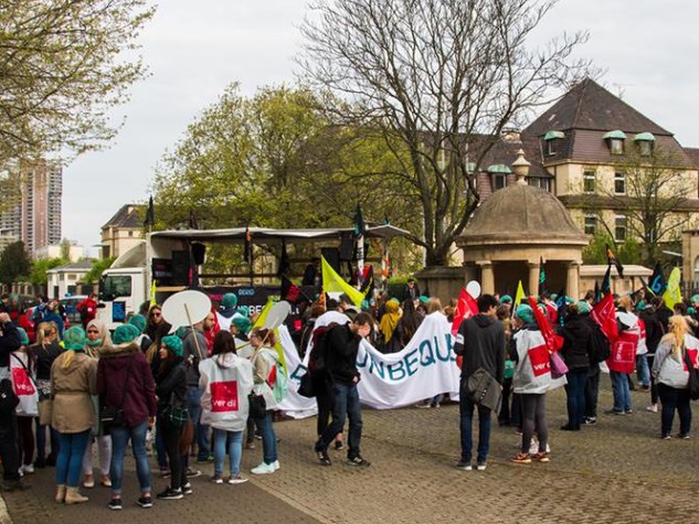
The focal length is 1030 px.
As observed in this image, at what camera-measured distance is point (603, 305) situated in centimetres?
1606

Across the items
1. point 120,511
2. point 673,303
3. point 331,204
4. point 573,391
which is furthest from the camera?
point 331,204

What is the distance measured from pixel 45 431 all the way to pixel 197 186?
39990 mm

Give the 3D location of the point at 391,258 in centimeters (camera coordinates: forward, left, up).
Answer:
(5390, -221, 17)

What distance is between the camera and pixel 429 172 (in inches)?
1658

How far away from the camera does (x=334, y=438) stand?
11892mm

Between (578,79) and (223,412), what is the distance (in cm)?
2704

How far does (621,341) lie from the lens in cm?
1565

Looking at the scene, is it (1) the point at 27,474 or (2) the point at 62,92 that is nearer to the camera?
(1) the point at 27,474

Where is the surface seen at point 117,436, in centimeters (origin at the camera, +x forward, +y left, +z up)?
(948, 212, -160)

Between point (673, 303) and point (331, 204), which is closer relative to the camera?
point (673, 303)

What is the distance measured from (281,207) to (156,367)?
3956 cm

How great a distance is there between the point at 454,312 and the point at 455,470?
694cm

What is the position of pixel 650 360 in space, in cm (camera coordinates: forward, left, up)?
(1839, -546, -178)

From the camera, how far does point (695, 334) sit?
15701 mm

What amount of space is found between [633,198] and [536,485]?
58985 millimetres

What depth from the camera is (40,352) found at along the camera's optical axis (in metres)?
11.1

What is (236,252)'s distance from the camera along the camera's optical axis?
37.3 m

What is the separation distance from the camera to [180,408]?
9.92 meters

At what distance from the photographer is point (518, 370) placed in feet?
37.7

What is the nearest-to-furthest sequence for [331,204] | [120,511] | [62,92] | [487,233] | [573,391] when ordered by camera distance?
[120,511], [573,391], [62,92], [487,233], [331,204]

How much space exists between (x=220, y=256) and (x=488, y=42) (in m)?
12.3

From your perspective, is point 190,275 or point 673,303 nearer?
point 673,303
